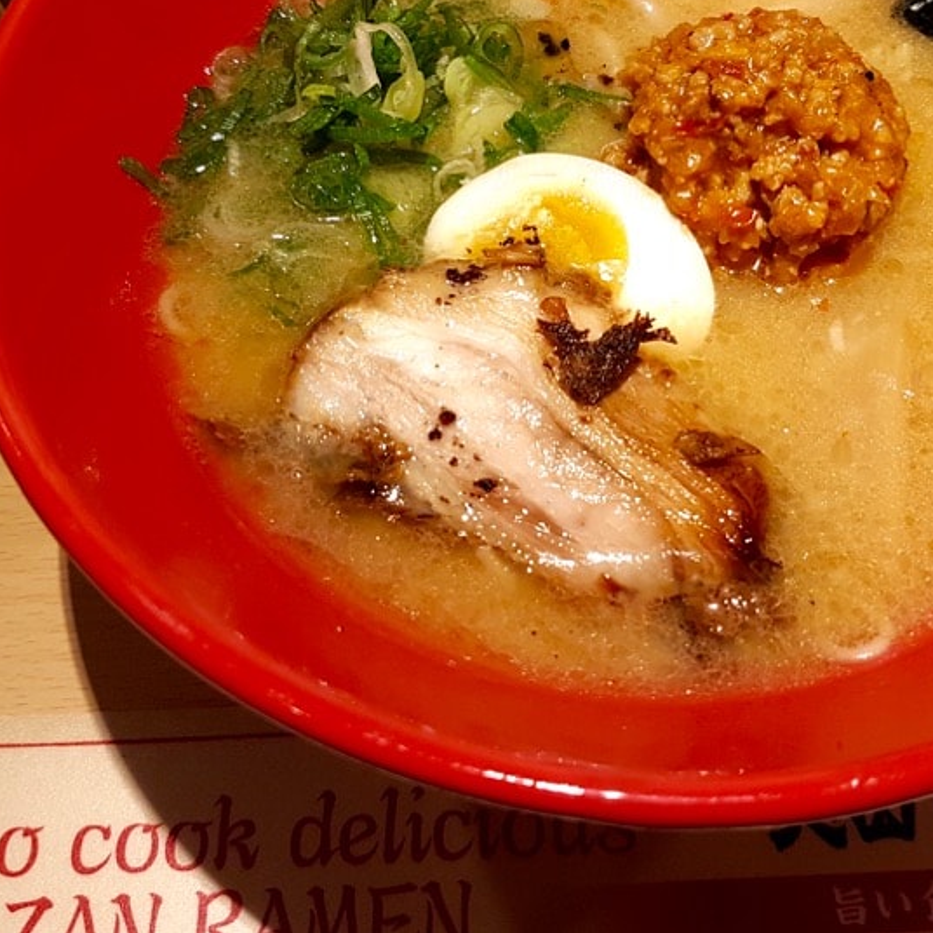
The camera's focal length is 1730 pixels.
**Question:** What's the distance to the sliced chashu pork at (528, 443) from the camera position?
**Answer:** 26.0 cm

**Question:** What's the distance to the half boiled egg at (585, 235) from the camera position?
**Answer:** 28.7 cm

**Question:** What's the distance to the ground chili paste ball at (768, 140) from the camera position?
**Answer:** 29.0 cm

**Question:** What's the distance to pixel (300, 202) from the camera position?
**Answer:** 30.3 cm

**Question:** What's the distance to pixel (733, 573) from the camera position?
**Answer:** 25.3 cm

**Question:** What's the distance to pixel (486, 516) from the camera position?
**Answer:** 25.7 cm

